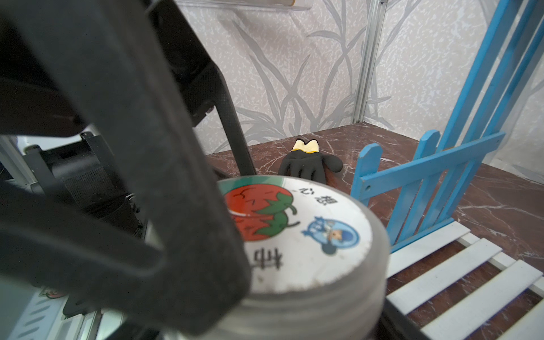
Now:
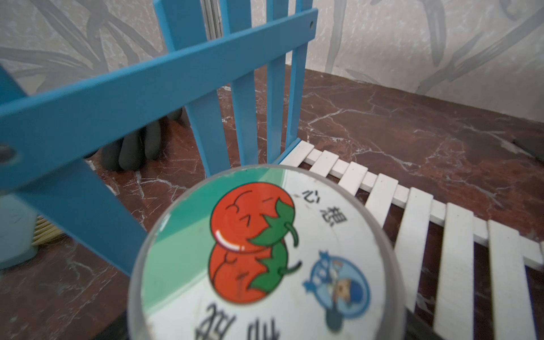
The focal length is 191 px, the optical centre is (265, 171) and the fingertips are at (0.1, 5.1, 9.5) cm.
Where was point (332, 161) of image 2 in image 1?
[492, 251]
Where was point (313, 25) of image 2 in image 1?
[499, 141]
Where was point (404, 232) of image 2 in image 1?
out of view
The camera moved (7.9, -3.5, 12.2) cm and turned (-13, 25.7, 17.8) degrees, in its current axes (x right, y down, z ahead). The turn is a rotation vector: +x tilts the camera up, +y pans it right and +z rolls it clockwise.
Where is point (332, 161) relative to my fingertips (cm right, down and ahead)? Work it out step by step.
In image 1: (492, 251)
Lens distortion: small
Corrected for the turn = (492, 251) rotated by (13, -25.7, -17.8) degrees = (352, 149)
Shift in x = 352 - 332 = 20 px
Pixels from centre = 352 - 265 = 87 px
Depth = (focal length * move right - pixels from centre * move ahead) / shift = (191 * 7.9 - 87 * 12.2) / 20 = (1508.9 - 1061.4) / 20 = 447.5 / 20 = 22.4 cm
Right of the camera = (x - centre x) * depth / focal length = (332 - 265) * 22.4 / 191 = 7.9 cm
Down from the camera = (y - centre y) * depth / focal length = (161 - 171) * 22.4 / 191 = -1.2 cm
From the fingertips = (right, down, depth) - fingertips = (7.9, -1.2, 22.4) - (0.1, 5.1, 9.5) = (7.8, -6.3, 12.9) cm
Between the fingers? no
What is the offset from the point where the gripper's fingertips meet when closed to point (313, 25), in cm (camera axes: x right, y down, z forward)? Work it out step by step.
In image 1: (499, 141)
Lens distortion: small, but non-square pixels can throw off triangulation
Depth by eye: about 16.5 cm
Right of the camera: about 4.2 cm
Down from the camera: about -11.8 cm
From the fingertips = (right, down, depth) - fingertips = (4.2, -11.8, 16.5) - (0.1, 5.1, 9.5) = (4.1, -16.9, 7.0) cm
Between the fingers? no
